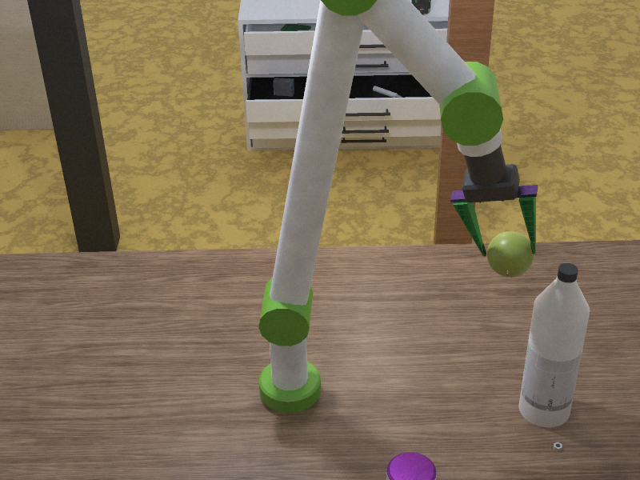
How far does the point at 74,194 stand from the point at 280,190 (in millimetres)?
742

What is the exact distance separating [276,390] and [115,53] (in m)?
2.946

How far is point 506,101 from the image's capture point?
3.907 m

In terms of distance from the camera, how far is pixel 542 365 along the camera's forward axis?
159.7cm

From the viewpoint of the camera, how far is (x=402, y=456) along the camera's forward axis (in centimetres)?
148.6

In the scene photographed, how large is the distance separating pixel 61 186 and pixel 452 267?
73.89 inches

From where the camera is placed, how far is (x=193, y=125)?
379.5cm

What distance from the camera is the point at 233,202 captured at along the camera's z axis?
11.032ft

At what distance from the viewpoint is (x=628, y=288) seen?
6.455 ft

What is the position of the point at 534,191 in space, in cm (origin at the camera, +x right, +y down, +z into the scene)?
(31.3, -7.1, 142.9)

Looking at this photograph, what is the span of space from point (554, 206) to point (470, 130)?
6.813 feet

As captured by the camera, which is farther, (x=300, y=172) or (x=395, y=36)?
(x=300, y=172)

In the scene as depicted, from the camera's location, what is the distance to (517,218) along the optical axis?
3263mm

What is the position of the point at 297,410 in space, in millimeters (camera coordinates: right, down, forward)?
(-40, 298, 1705)

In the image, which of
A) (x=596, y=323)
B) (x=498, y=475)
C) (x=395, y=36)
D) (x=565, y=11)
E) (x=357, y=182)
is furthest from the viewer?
(x=565, y=11)

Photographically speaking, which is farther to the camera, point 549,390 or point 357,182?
point 357,182

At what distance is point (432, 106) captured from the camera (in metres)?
3.331

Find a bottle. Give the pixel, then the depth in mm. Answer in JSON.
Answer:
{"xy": [554, 350], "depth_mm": 1569}
